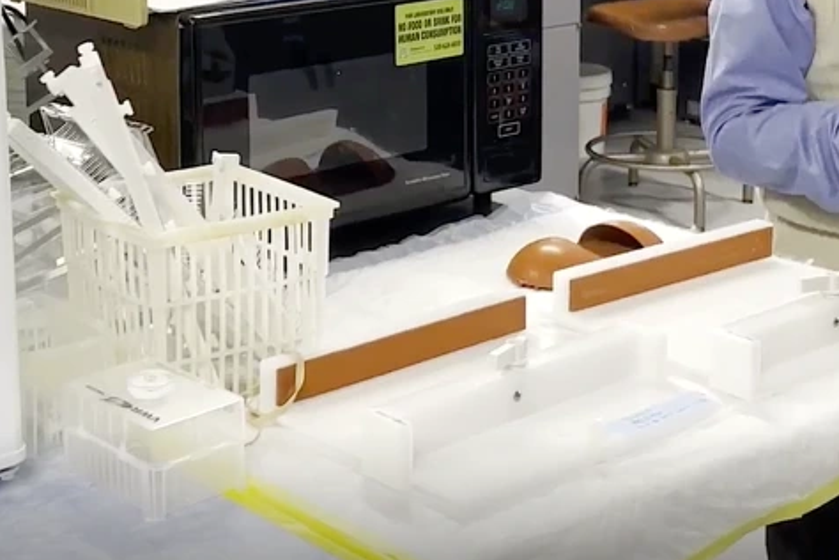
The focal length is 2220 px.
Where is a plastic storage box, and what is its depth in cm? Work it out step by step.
Position in the image: (154, 436)
Endpoints: (64, 413), (241, 461)
Apparent size = √((241 - 64)² + (461 - 413)²) = 183 px
Actual size ≈ 12.4 cm
Distance from the camera = focal length · actual size / apparent size = 2220 · 12.4 / 183 = 150.4 cm
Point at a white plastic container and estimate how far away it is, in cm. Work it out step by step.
Position in the image: (209, 275)
Endpoints: (69, 280), (326, 266)
Apparent size = √((326 - 69)² + (280 - 266)²) = 257 px
Actual size ≈ 18.9 cm
Distance from the camera = focal length · actual size / apparent size = 2220 · 18.9 / 257 = 163.3 cm
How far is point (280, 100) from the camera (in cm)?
192.6
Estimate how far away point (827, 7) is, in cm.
210.4
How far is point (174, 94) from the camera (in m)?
1.87
